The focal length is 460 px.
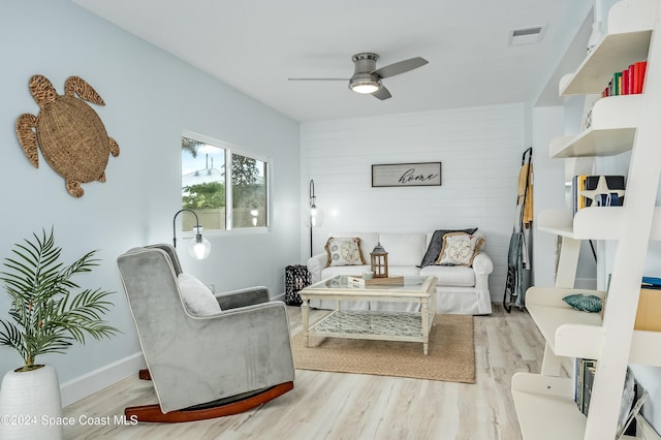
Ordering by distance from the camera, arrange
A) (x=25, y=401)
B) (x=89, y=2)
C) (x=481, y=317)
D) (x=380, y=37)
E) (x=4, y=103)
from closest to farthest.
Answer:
(x=25, y=401), (x=4, y=103), (x=89, y=2), (x=380, y=37), (x=481, y=317)

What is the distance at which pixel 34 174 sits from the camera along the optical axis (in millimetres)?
2639

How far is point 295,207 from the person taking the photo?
6.46 m

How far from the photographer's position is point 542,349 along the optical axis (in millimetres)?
3713

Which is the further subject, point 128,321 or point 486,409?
point 128,321

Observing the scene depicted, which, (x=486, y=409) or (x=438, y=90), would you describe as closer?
(x=486, y=409)

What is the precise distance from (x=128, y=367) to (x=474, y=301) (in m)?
3.49

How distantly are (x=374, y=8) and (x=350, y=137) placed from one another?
11.1 ft

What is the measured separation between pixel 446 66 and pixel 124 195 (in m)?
3.04

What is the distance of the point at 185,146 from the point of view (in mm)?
4121

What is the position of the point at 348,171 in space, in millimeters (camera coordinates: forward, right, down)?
(6492, 257, -684)

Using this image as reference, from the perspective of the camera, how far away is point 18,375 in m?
2.03

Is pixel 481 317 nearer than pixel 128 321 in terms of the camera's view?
No

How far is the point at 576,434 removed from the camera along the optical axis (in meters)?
1.74

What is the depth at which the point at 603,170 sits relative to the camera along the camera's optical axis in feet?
7.33

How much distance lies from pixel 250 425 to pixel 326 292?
1482 mm

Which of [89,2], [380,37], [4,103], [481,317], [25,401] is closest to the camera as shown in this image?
[25,401]

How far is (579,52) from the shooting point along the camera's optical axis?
323 centimetres

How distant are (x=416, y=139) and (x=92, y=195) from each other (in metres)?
4.27

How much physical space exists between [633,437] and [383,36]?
3.00 m

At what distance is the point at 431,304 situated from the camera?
13.5 feet

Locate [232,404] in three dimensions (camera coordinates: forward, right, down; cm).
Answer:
(256, -55, 104)

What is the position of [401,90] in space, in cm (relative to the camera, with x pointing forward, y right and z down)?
(506, 79, -144)
